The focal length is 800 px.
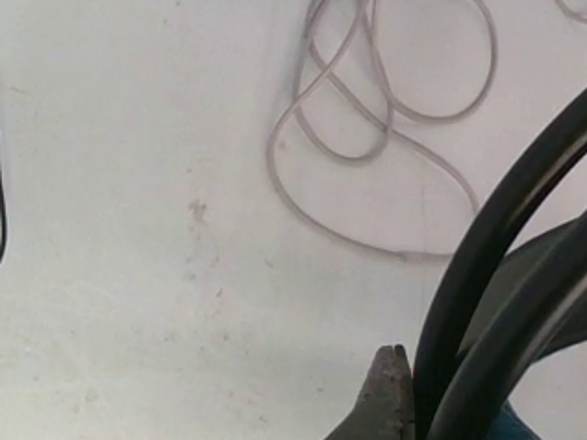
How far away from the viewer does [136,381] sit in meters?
0.483

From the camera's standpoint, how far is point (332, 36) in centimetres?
55.7

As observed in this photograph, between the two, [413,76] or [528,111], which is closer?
[413,76]

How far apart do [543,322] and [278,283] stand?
44.1cm

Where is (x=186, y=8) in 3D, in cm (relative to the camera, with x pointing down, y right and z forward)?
(-12.8, -6.1, 51.5)

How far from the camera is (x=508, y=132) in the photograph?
0.618 meters

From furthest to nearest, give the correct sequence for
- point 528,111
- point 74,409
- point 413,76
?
point 528,111 > point 413,76 > point 74,409

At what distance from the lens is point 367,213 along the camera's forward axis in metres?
0.558

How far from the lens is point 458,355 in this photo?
0.356 ft

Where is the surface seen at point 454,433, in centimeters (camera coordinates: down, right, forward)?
(2.5, 1.9, 9.1)

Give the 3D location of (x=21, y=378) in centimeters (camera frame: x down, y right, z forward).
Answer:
(8.6, -14.2, 45.9)

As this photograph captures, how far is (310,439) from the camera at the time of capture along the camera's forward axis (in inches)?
20.65

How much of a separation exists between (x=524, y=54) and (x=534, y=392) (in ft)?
0.901

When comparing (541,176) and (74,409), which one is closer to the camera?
(541,176)

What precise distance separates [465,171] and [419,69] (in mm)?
83

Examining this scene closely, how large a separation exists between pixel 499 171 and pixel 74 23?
0.314m

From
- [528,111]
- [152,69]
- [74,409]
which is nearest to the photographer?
[74,409]

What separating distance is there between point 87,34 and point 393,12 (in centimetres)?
21.2

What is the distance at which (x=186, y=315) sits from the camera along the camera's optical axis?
49.9 centimetres

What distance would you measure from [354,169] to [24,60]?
8.22 inches

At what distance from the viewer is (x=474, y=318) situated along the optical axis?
11.2 centimetres

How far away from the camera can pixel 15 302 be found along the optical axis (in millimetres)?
461
